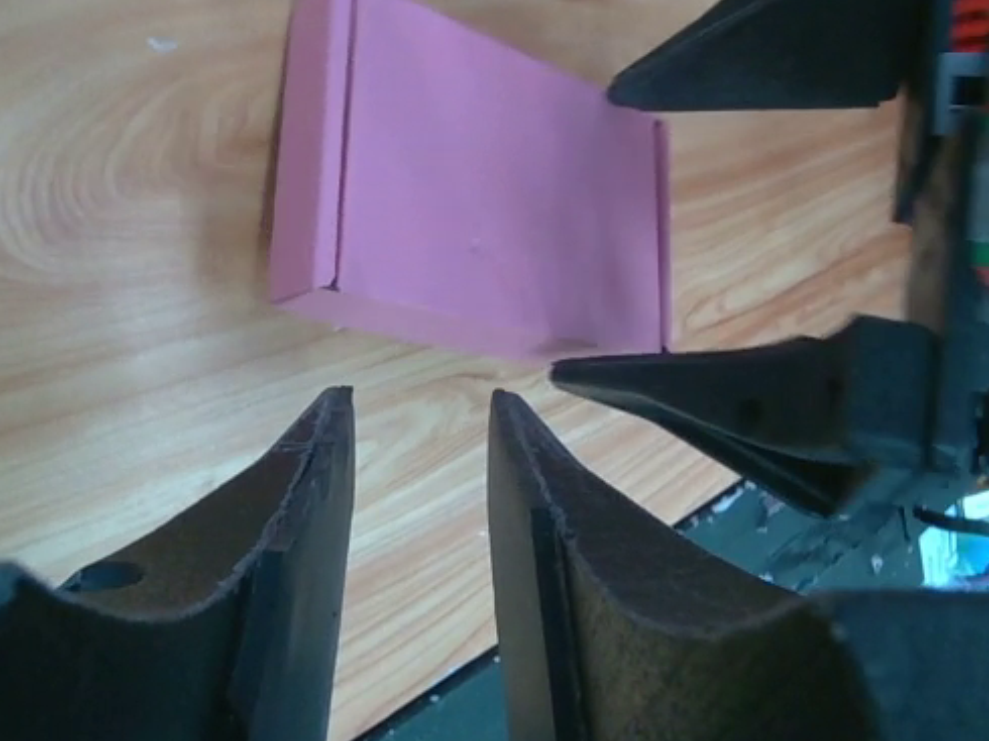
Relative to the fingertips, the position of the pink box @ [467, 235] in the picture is higher.
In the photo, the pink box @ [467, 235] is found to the right of the gripper.
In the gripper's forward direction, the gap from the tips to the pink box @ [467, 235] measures 75 mm.
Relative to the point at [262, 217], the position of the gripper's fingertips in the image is lower.
